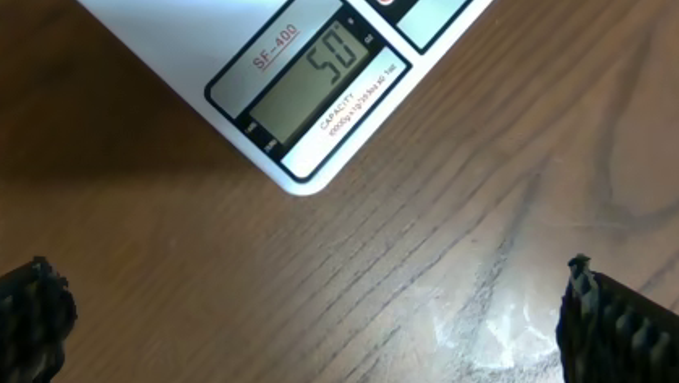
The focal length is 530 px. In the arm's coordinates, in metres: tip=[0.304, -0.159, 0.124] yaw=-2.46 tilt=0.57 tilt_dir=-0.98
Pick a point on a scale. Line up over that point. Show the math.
Scale: pixel (295, 39)
Going straight down, the gripper lands at: (301, 228)
Error right in the picture ≈ -0.004 m
Error up in the picture ≈ 0.076 m
Picture right, in the arm's axes = (cos(yaw), sin(yaw)) = (cos(-2.46), sin(-2.46)) = (-0.777, -0.630)
Picture up, in the arm's axes = (-sin(yaw), cos(yaw)) = (0.630, -0.777)
Move = error right × picture right + error up × picture up = -0.004 × (-0.777, -0.630) + 0.076 × (0.630, -0.777) = (0.051, -0.057) m
Target = tip + move = (0.304, -0.159) + (0.051, -0.057) = (0.355, -0.216) m
Length of the move = √(0.051² + (-0.057)²) = 0.076 m
Already lined up (within 0.02 m)? 0.076 ≥ 0.02, so no
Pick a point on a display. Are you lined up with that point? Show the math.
Display: pixel (336, 57)
Going straight down, the gripper lands at: (301, 228)
Error right in the picture ≈ 0.013 m
Error up in the picture ≈ 0.070 m
Picture right, in the arm's axes = (cos(yaw), sin(yaw)) = (cos(-2.46), sin(-2.46)) = (-0.777, -0.630)
Picture up, in the arm's axes = (-sin(yaw), cos(yaw)) = (0.630, -0.777)
Move = error right × picture right + error up × picture up = 0.013 × (-0.777, -0.630) + 0.070 × (0.630, -0.777) = (0.034, -0.063) m
Target = tip + move = (0.304, -0.159) + (0.034, -0.063) = (0.338, -0.222) m
Length of the move = √(0.034² + (-0.063)²) = 0.072 m
Lined up (within 0.02 m)? 0.072 ≥ 0.02, so no
